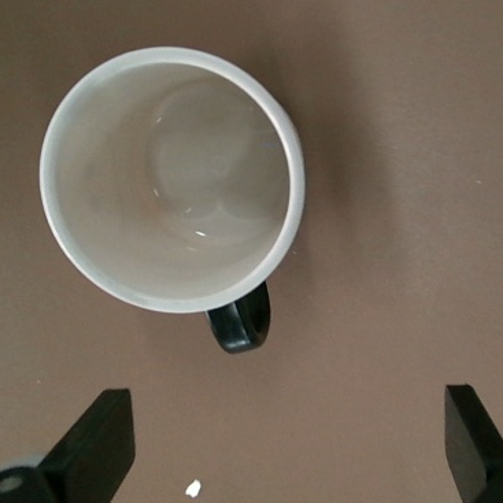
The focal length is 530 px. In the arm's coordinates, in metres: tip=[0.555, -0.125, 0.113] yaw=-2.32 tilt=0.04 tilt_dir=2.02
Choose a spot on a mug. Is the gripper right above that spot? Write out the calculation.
Mug: pixel (172, 178)
Spot straight below the gripper: (306, 278)
Error right in the picture ≈ -0.069 m
Error up in the picture ≈ 0.053 m
Picture right, in the arm's axes = (cos(yaw), sin(yaw)) = (cos(-2.32), sin(-2.32)) = (-0.681, -0.732)
Picture up, in the arm's axes = (-sin(yaw), cos(yaw)) = (0.732, -0.681)
Move = error right × picture right + error up × picture up = -0.069 × (-0.681, -0.732) + 0.053 × (0.732, -0.681) = (0.086, 0.014) m
Target = tip + move = (0.555, -0.125) + (0.086, 0.014) = (0.641, -0.111) m
Distance to move = √(0.086² + 0.014²) = 0.087 m
Lined up (within 0.02 m)? 0.087 ≥ 0.02, so no
